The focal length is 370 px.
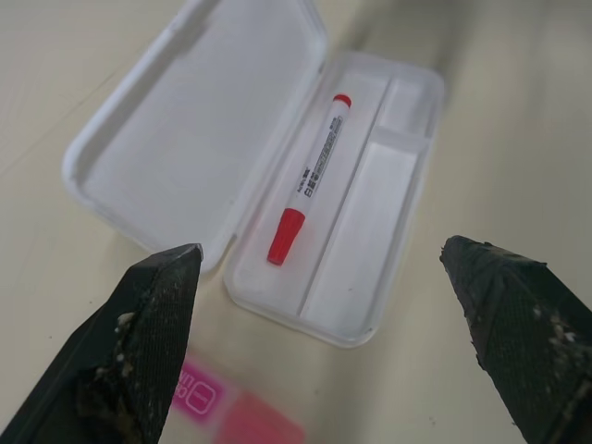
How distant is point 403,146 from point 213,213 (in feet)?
0.436

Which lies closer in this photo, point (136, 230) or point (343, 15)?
point (136, 230)

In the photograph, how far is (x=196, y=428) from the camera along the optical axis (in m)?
0.165

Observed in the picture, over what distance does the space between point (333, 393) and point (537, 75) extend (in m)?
0.266

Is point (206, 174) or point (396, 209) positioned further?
point (396, 209)

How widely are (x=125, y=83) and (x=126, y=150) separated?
0.088ft

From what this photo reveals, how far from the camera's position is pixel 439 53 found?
0.918 feet

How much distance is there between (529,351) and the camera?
2.73 inches

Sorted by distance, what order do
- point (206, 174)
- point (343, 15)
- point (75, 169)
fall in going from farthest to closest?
point (343, 15) → point (206, 174) → point (75, 169)

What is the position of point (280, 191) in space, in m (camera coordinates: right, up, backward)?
(-0.009, 0.020, -0.224)

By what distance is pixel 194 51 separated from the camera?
6.64 inches

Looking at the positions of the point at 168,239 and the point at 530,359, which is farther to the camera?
the point at 168,239

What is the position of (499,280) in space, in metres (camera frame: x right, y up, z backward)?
(0.043, -0.012, -0.077)

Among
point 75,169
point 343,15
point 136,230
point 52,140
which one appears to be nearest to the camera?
point 75,169

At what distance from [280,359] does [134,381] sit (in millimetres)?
133

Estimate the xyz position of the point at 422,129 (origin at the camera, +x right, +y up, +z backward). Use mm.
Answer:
(86, 64, -247)

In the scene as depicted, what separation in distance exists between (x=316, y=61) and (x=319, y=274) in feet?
0.500

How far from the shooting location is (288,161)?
0.763ft

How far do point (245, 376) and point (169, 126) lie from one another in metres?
0.127

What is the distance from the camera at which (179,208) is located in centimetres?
17.4

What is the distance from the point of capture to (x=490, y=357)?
0.268ft

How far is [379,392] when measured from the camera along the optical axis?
178 mm

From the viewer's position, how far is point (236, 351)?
0.622 ft
